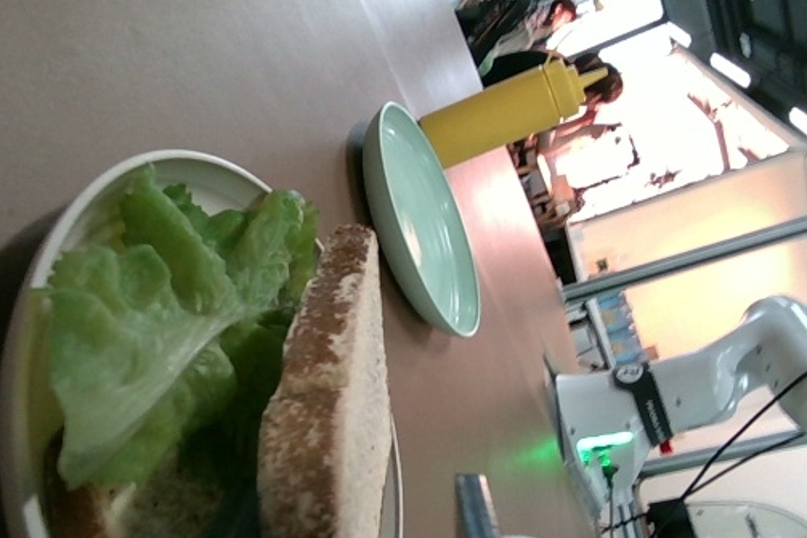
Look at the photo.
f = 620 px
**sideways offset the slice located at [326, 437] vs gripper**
0.6 centimetres left

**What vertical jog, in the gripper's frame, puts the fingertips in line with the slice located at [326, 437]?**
2.7 centimetres up

